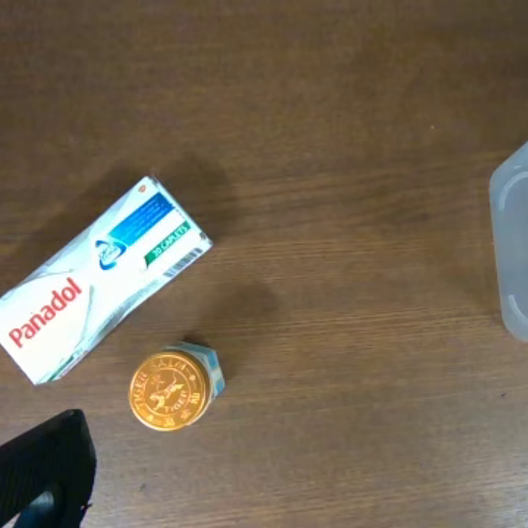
Prompt: What is the true length of the white Panadol box located at 56,314, not its size in pixels? Reply in plain English.
Response: Probably 120mm.

Prompt: How much is the width of the white Panadol box located at 56,314? Reply in plain English.
Response: That'd be about 49mm.

